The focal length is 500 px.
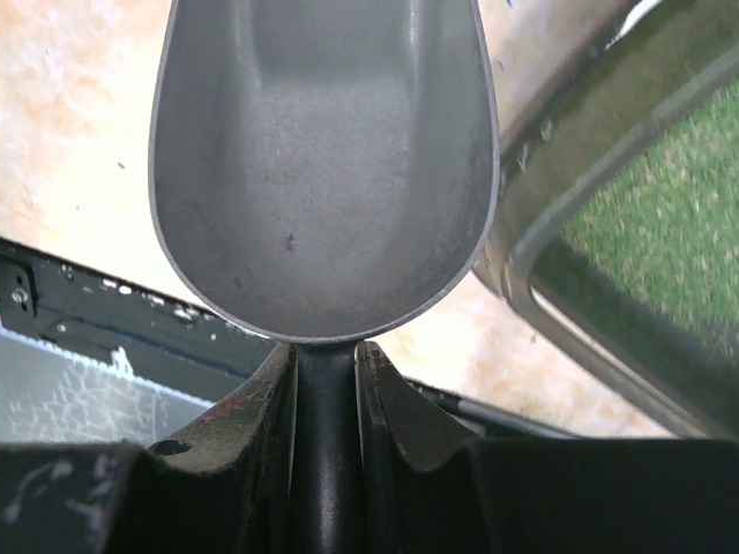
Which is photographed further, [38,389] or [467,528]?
[38,389]

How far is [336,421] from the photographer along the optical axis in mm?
111

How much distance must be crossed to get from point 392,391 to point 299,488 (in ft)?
0.093

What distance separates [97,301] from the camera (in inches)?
18.90

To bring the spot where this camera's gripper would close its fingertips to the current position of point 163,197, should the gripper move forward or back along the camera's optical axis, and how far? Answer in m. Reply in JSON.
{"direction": "back", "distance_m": 0.027}

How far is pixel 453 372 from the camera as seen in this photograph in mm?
450

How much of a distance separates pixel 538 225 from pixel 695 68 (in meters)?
0.084

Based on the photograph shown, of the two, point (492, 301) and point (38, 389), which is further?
point (38, 389)

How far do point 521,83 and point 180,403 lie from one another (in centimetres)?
45.6

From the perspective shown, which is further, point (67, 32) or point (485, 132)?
point (67, 32)

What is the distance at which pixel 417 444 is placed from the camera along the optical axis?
0.238 ft

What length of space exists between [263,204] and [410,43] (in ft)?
0.203

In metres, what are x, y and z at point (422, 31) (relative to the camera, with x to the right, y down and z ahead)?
(0.014, -0.068, 0.139)

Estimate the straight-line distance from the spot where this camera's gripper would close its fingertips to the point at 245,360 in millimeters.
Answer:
361

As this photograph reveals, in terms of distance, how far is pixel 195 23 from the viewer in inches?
5.10

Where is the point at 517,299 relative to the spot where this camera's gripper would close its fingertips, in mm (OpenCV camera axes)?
(90, -9, 122)

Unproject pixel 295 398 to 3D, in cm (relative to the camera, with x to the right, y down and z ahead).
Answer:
(-1.8, 2.9, 11.7)

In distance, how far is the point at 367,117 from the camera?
0.148 m

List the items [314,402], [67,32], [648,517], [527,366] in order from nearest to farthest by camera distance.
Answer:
[648,517]
[314,402]
[67,32]
[527,366]

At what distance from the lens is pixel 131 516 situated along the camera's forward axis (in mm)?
39

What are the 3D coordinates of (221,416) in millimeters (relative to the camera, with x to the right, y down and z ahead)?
(-26, 25, 87)

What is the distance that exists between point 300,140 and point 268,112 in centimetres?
1.3

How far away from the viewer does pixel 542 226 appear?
0.238 m

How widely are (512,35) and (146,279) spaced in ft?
1.192

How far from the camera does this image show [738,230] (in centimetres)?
32.8

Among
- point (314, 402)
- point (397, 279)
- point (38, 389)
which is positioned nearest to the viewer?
point (314, 402)

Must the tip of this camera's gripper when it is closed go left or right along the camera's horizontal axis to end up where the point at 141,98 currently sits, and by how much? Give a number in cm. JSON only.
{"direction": "left", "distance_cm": 15.7}
